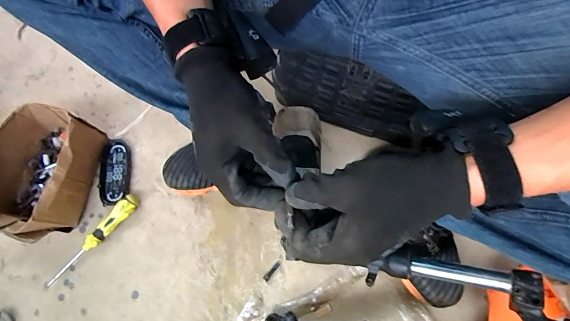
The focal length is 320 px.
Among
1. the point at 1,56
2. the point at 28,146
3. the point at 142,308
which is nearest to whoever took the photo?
the point at 142,308

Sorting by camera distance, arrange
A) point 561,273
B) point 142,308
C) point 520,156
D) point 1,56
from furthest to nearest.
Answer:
point 1,56 → point 142,308 → point 561,273 → point 520,156

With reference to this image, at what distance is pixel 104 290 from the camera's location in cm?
56.8

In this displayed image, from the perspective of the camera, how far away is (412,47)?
0.33 meters

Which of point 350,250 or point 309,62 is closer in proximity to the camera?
point 350,250

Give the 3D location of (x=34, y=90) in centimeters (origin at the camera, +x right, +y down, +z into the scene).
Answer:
(-53.4, -14.9, 68.6)

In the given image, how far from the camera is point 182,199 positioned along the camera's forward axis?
2.036ft

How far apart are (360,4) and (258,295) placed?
18.57 inches

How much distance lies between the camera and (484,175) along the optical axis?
202 mm

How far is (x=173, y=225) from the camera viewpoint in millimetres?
601

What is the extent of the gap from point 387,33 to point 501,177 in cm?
20.4

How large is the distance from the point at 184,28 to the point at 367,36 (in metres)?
0.19

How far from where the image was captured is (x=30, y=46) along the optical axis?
738 millimetres

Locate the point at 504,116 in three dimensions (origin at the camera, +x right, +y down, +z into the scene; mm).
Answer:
(189, -38, 277)

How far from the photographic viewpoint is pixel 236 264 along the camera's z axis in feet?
1.89

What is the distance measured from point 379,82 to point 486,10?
0.21m

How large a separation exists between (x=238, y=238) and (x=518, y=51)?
489 millimetres

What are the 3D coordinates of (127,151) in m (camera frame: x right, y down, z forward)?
(-0.316, -0.017, 0.645)

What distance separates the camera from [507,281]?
1.322ft

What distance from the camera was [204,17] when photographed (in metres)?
0.28

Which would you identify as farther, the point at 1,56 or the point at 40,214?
the point at 1,56

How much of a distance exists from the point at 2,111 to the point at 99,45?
498 mm

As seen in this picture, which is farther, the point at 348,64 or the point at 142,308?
the point at 142,308
